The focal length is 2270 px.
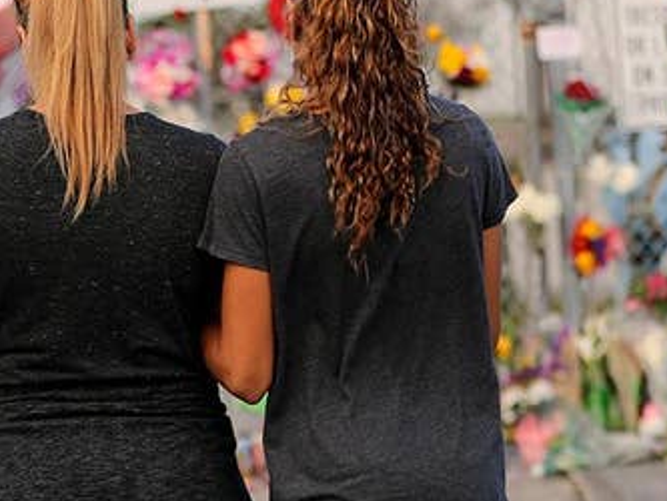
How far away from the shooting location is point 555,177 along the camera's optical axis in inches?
354

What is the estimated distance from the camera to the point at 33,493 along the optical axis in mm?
3167

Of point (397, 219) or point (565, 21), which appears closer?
point (397, 219)

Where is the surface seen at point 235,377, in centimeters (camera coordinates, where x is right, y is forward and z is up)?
(-14, 323, -18)

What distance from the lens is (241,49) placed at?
28.9 feet

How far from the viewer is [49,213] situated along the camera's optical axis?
3149mm

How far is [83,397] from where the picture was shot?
3178mm

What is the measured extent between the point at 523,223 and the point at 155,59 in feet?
5.21

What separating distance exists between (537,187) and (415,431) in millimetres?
5775

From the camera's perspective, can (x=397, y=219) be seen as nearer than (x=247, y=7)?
Yes

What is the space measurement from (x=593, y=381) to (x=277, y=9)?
1863 mm

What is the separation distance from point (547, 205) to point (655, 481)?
1241mm

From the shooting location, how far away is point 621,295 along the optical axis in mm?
8873

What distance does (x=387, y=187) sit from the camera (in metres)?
3.18

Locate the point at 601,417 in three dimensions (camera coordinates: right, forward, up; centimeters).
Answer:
(102, 876, -64)

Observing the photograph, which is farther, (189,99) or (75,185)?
(189,99)

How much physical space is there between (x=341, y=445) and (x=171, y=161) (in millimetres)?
470

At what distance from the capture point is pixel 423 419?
325 centimetres

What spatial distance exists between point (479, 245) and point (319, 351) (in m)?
0.29

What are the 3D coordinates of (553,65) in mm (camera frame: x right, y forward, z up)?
(846, 8878, 715)

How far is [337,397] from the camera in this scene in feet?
10.6
